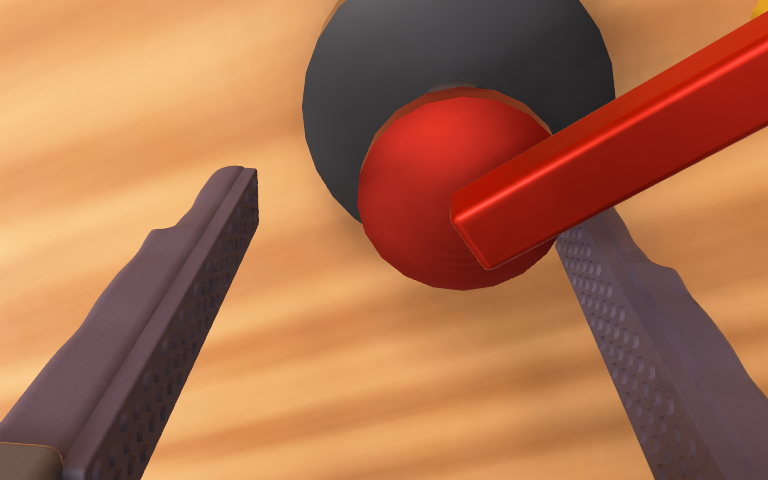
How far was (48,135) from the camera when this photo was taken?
0.24 m

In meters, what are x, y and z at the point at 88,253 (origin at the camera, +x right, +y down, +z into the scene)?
(-0.124, 0.006, 0.261)

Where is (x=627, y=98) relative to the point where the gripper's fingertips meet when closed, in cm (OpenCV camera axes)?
(3.7, -1.7, -5.5)

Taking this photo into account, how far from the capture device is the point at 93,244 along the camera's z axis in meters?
0.26

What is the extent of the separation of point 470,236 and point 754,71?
0.06m

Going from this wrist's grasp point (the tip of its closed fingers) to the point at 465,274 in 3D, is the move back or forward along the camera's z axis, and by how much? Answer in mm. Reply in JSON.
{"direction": "back", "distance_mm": 22}

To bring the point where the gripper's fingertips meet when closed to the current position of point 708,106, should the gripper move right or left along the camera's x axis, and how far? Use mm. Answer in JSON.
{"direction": "right", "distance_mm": 48}

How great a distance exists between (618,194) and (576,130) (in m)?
0.01

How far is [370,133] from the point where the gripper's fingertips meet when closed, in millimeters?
39

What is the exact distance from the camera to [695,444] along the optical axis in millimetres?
90

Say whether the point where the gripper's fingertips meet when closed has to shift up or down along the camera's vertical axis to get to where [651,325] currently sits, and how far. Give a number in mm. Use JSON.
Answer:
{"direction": "down", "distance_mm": 24}

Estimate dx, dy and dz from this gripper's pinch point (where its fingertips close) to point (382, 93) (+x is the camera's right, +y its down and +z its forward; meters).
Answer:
(-0.007, -0.036, 0.021)

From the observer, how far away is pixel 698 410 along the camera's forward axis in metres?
0.09

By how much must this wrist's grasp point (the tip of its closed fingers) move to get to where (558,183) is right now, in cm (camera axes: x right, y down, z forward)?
(2.5, -0.2, -5.4)

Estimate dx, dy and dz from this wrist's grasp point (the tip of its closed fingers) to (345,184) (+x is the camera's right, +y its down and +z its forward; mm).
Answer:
(-20, -10, 38)

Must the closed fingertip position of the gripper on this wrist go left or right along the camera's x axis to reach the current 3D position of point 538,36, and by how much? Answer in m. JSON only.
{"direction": "right", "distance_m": 0.037}

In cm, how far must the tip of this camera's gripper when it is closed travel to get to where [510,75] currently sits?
5.3

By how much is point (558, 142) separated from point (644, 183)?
0.056 feet

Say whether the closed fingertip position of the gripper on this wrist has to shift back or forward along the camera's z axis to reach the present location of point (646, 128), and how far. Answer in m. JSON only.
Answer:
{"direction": "back", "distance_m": 0.060}

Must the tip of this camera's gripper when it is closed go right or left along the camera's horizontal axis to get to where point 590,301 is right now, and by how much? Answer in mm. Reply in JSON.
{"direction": "right", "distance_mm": 39}
